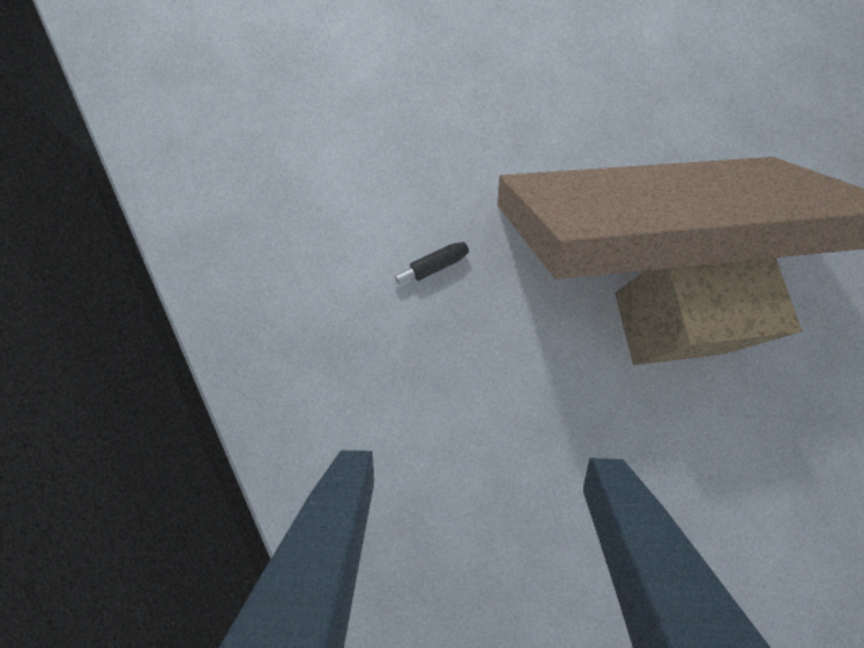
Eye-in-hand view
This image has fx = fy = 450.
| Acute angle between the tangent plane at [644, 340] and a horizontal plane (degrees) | 90 |
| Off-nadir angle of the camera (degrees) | 16 |
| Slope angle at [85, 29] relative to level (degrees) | 0 |
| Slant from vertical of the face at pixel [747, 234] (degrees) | 40 |
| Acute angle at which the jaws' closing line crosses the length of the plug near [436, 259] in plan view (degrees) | 31 |
